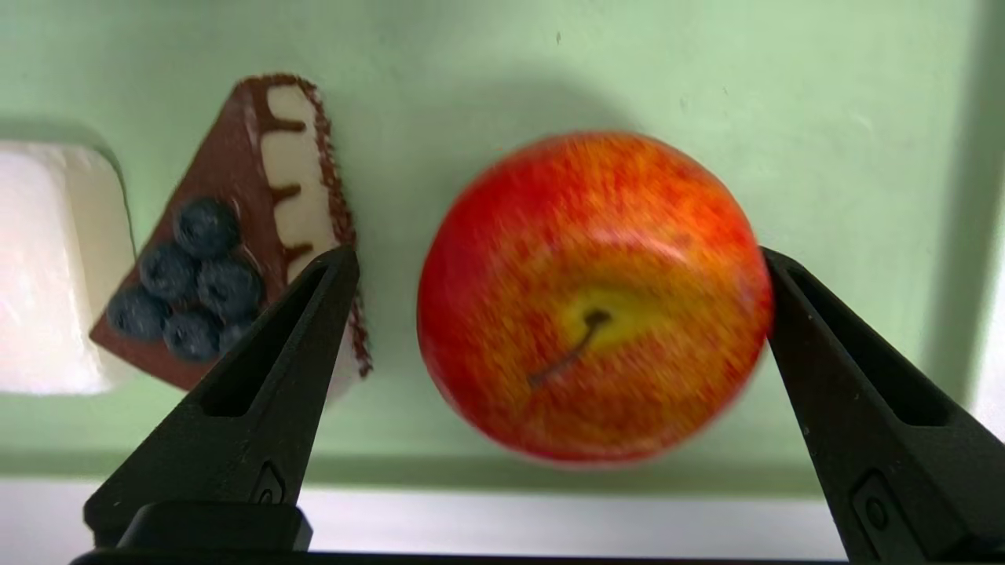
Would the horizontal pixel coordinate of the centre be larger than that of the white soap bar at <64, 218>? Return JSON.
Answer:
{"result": "yes"}
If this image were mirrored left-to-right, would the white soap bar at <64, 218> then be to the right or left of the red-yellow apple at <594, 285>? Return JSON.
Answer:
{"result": "right"}
